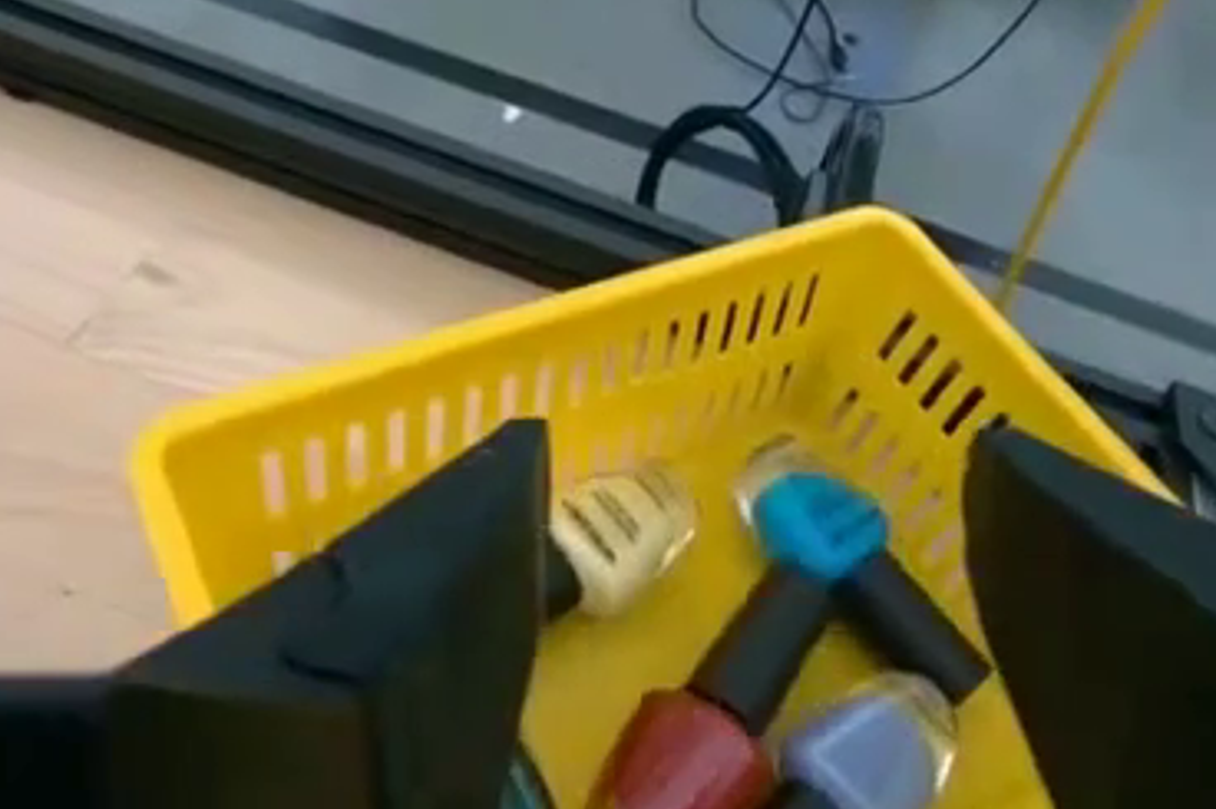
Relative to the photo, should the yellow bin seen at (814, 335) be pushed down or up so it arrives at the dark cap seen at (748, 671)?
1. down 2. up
1

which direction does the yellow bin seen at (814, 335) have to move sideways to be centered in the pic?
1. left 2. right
1

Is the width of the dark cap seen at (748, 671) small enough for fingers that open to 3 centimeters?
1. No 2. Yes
2

